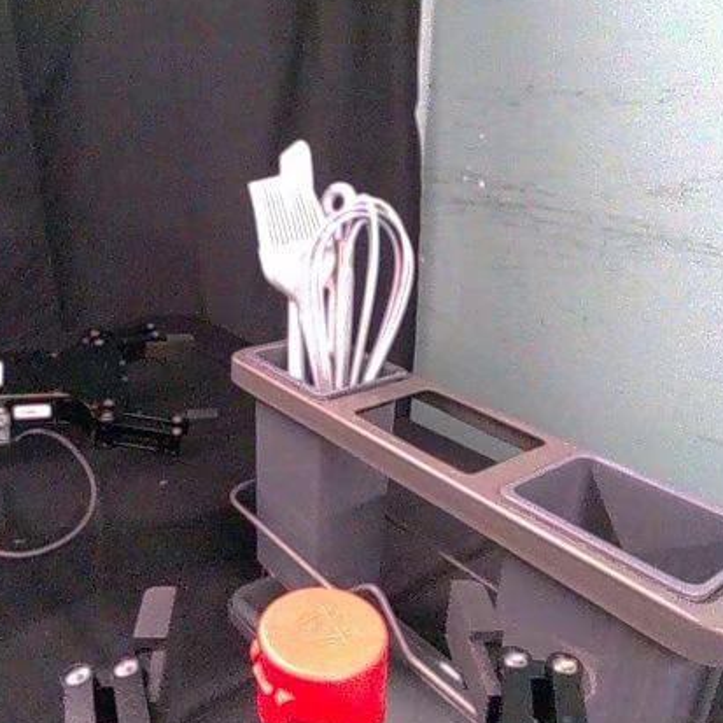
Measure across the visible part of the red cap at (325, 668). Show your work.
True span ≈ 3.0 cm
Endpoints: (252, 668), (389, 668)
Apparent span = 389 - 252 = 137 px
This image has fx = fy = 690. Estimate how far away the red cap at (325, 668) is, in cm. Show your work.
Depth = focal length * true span / apparent span = 690 * 3.0 / 137 = 15.1 cm
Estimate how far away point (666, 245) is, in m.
0.713
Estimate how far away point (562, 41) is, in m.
0.754
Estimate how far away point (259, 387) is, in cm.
32.4
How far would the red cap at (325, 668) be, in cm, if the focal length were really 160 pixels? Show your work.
Depth = focal length * true span / apparent span = 160 * 3.0 / 137 = 3.5 cm
